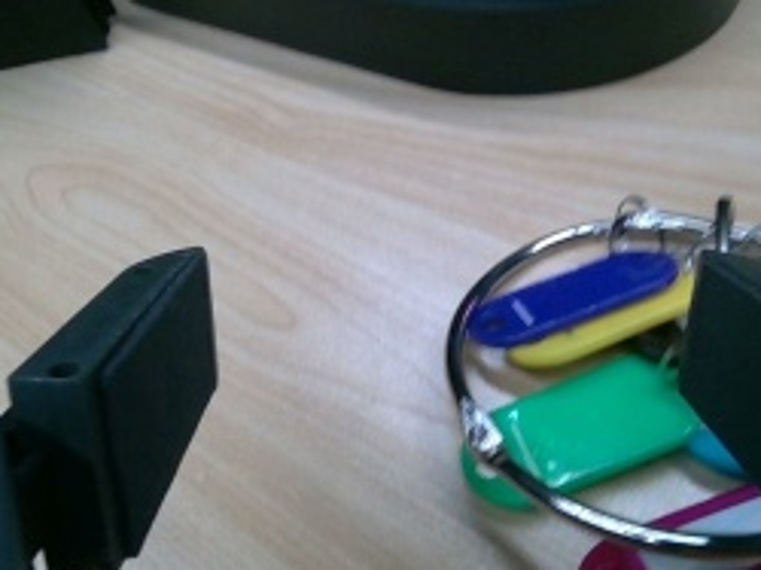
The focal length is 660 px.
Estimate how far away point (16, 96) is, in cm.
25.7
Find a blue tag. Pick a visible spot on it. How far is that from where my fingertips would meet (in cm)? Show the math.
Where the fingertips would meet: pixel (446, 303), depth ≈ 11.2 cm
Blue tag: pixel (558, 303), depth ≈ 14.2 cm
Forward = object depth − fingertip depth = 14.2 − 11.2 = 3.0 cm
Right of the fingertips ≈ 2.6 cm
Down from the fingertips ≈ 0.2 cm
Total distance = √(forward² + right² + down²) = √(3.0² + 2.6² + 0.2²) = 4.0 cm
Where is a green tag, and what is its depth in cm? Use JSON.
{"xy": [585, 428], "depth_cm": 12.5}
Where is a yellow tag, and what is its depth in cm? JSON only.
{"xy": [540, 355], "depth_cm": 13.3}
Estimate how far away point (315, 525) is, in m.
0.129
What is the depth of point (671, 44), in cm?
20.1
